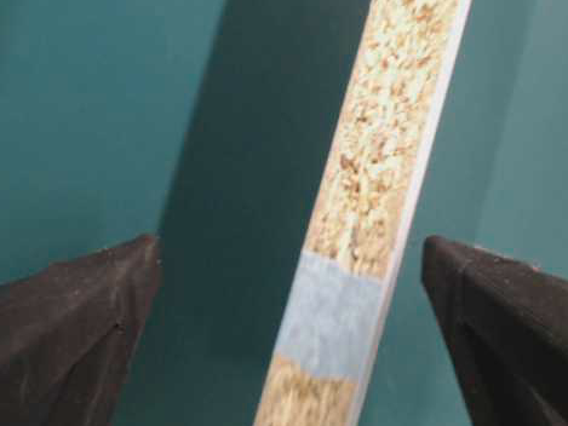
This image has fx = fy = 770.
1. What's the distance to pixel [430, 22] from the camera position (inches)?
6 inches
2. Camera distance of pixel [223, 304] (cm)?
20 centimetres
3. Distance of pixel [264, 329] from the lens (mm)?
198 millimetres
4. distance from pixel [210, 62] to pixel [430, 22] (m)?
0.08 metres
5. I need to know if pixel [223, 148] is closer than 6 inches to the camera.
No
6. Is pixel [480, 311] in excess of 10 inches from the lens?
No
